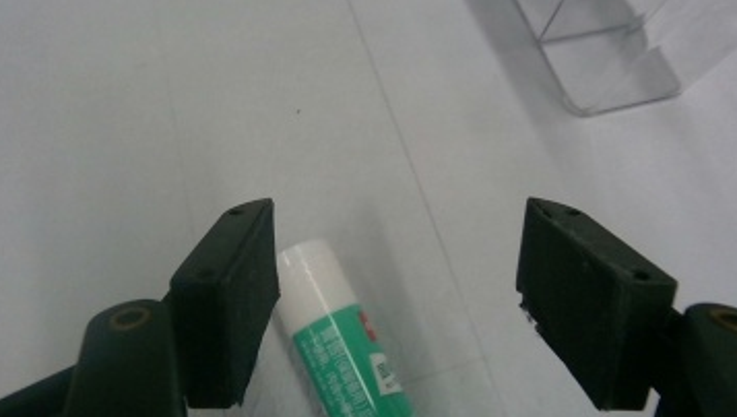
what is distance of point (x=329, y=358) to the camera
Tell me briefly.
13.6 centimetres from the camera.
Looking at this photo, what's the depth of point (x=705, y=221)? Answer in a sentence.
The depth is 18.9 centimetres.
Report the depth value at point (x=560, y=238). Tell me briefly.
8.6 centimetres.
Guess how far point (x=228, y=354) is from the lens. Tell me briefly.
Depth: 7.0 centimetres.
